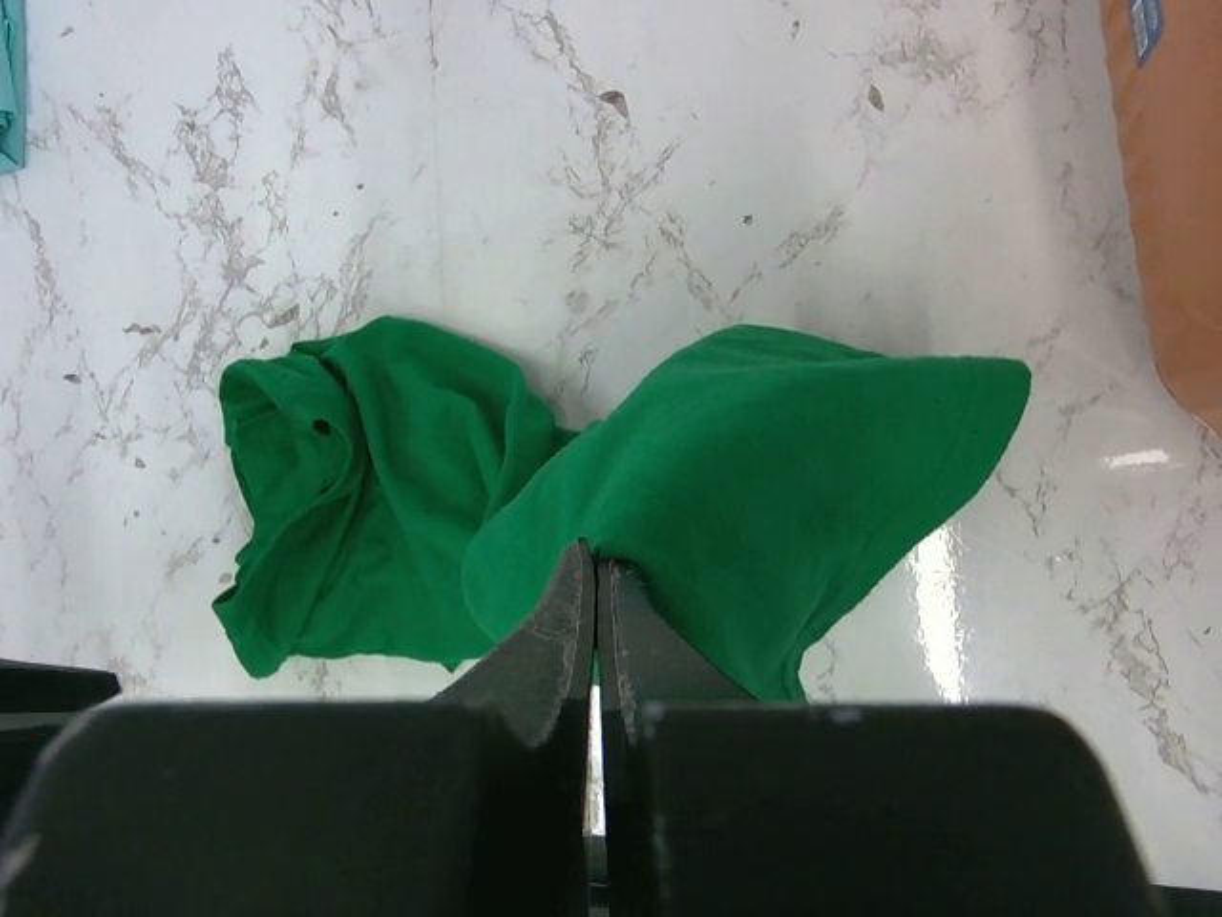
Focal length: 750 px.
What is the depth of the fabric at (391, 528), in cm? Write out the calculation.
Real size ~ 18.6 cm
Edge pixels: (388, 654), (397, 319)
Size in pixels = sqrt((397 - 388)**2 + (654 - 319)**2) = 335 px
Depth = focal length * real size / size in pixels = 750 * 18.6 / 335 = 41.6 cm
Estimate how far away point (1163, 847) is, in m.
0.307
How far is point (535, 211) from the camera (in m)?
0.408
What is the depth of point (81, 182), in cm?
51.9
